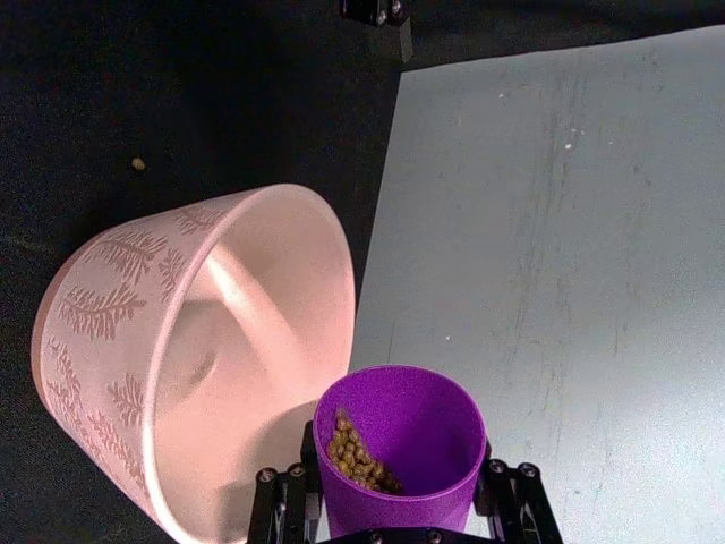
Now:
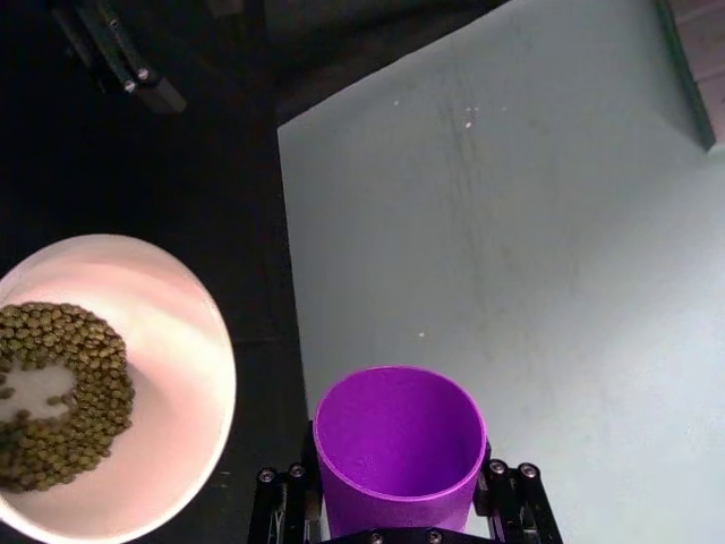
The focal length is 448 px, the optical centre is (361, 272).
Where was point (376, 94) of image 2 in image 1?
[483, 80]
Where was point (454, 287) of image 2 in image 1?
[498, 302]
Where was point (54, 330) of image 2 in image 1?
hidden
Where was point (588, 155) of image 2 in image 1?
[680, 221]
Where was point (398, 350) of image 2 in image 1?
[419, 344]
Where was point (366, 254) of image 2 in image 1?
[418, 238]
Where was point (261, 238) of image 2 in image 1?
[359, 201]
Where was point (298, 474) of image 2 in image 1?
on the gripper
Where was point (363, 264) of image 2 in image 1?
[411, 247]
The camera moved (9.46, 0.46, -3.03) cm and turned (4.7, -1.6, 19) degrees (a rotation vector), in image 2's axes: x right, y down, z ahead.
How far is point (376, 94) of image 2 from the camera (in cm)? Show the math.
In image 1: (483, 80)
Lens distortion: small
Without the rotation = (483, 80) rotated by (-4.7, 1.6, -19) degrees = (430, 91)
Parallax in x = 430 - 376 = 54 px
Pixels from centre = 430 - 361 = 69 px
Depth = (focal length × move right - pixels from centre × move ahead) / parallax = (448 × 9.46 - 69 × (-3.03)) / 54 = (4238.08 - (-209.07)) / 54 = 4447.15 / 54 = 82.4 cm
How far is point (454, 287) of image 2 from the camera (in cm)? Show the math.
In image 1: (498, 302)
Lens distortion: small
Without the rotation = (498, 302) rotated by (-4.7, 1.6, -19) degrees = (521, 290)
Parallax in x = 521 - 454 = 67 px
Pixels from centre = 521 - 361 = 160 px
Depth = (focal length × move right - pixels from centre × move ahead) / parallax = (448 × 9.46 - 160 × (-3.03)) / 67 = (4238.08 - (-484.8)) / 67 = 4722.88 / 67 = 70.5 cm
